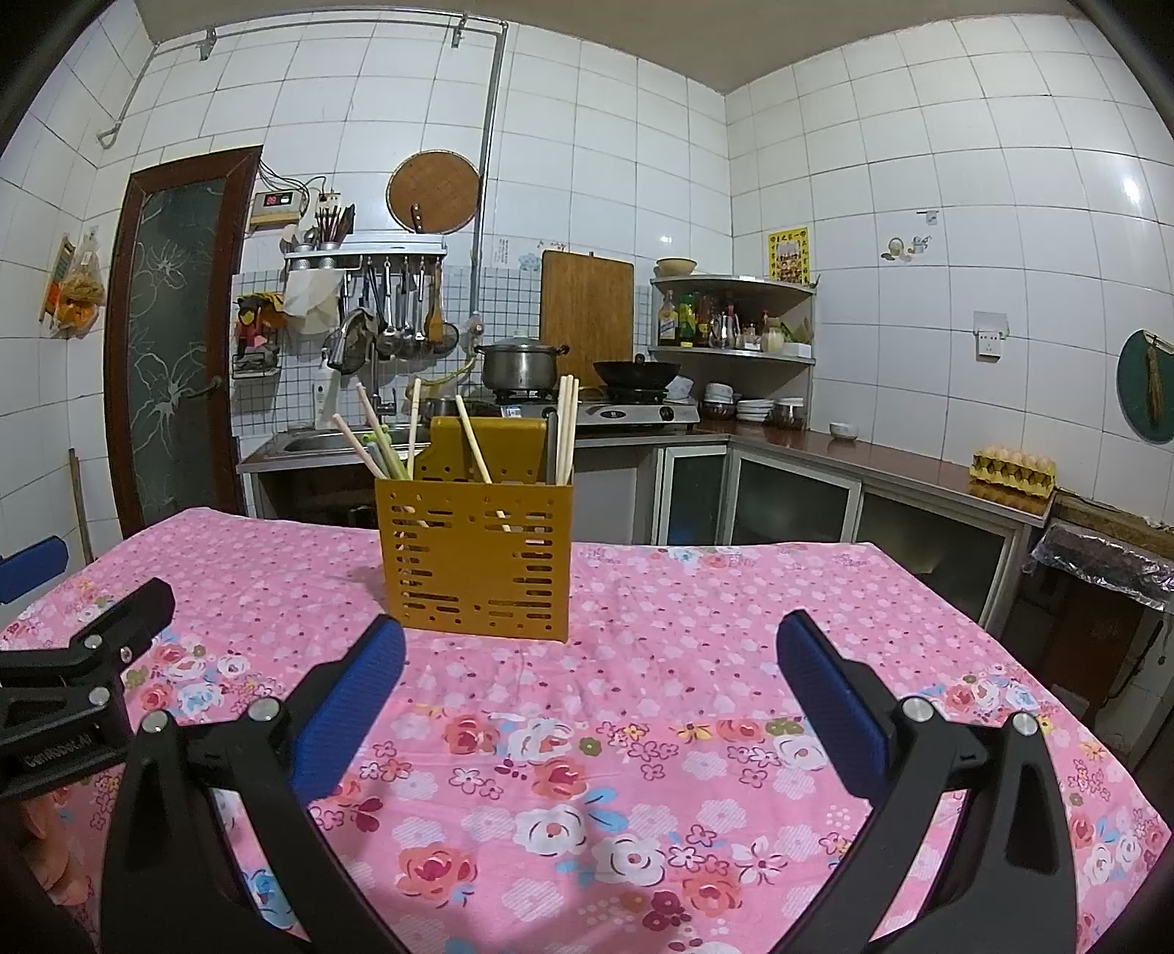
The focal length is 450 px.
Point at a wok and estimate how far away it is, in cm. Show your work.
Position in the image: (642, 376)
Opposite edges: (595, 370), (677, 373)
Apparent size = sqrt((677 - 595)**2 + (373 - 370)**2) = 82 px
Real size ~ 29.5 cm
Depth = focal length * real size / apparent size = 450 * 29.5 / 82 = 161.9 cm
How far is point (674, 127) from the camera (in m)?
1.761
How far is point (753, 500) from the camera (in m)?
1.496
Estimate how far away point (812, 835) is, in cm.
16.0
